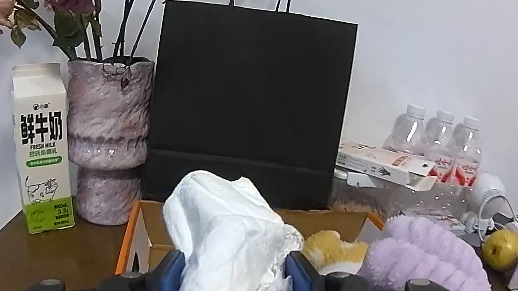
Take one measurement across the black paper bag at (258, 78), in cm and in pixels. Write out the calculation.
Actual size: about 24.8 cm
Edge pixels: (156, 65), (347, 91)
Size in pixels = sqrt((347 - 156)^2 + (91 - 65)^2) = 193 px
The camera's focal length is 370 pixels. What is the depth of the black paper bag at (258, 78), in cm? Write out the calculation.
Distance from the camera = focal length * actual size / size in pixels = 370 * 24.8 / 193 = 47.5 cm
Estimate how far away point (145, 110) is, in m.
0.496
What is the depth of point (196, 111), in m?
0.473
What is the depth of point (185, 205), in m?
0.166
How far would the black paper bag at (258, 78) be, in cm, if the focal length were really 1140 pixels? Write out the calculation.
Distance from the camera = focal length * actual size / size in pixels = 1140 * 24.8 / 193 = 146.5 cm
